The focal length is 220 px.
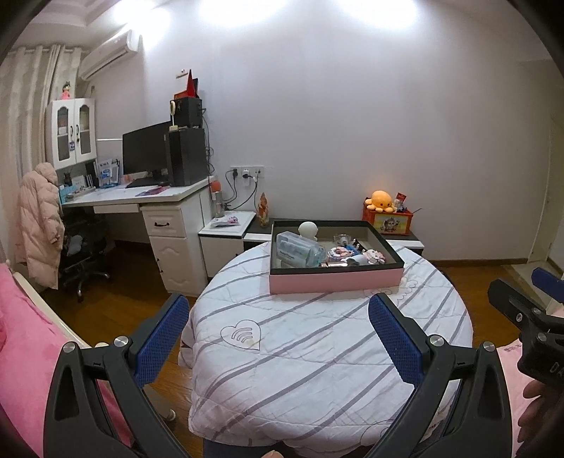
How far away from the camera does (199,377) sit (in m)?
0.260

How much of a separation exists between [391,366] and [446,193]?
171.9cm

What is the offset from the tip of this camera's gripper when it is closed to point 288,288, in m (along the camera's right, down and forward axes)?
(0.023, 0.074, 0.277)

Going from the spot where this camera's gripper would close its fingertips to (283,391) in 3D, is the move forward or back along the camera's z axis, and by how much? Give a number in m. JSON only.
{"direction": "forward", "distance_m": 0.095}

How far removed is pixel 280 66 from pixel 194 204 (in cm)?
111.1

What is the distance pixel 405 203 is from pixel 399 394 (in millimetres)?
1562

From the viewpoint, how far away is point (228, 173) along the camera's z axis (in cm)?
153.1

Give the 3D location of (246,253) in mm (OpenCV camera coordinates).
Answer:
(-77, 54, 559)

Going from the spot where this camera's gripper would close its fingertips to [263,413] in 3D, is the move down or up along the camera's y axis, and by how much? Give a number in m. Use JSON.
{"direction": "down", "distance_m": 0.189}

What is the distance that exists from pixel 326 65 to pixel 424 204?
4.179ft

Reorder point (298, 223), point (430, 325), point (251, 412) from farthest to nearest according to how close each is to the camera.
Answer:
1. point (298, 223)
2. point (430, 325)
3. point (251, 412)

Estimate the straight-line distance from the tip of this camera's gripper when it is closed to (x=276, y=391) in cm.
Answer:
19.5

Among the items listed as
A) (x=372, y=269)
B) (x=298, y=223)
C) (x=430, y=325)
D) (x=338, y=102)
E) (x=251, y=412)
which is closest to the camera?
(x=251, y=412)

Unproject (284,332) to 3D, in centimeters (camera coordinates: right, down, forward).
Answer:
(1.2, 16.0, 32.2)

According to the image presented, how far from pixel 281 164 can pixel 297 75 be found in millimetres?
664

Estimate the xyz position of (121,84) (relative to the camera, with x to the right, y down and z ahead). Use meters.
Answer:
(-1.476, -1.406, 1.291)

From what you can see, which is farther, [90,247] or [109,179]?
[109,179]

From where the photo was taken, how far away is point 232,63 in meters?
1.193

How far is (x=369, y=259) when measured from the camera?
470 millimetres

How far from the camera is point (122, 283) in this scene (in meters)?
1.456

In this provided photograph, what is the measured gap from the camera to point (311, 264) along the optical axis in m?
0.426

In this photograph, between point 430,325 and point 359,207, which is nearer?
point 430,325

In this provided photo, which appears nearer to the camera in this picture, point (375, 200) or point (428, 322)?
point (428, 322)

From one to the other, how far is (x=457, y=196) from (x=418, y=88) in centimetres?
92.9

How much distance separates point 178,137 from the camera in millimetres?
1135

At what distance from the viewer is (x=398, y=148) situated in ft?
4.248

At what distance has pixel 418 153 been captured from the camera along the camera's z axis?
1281 mm
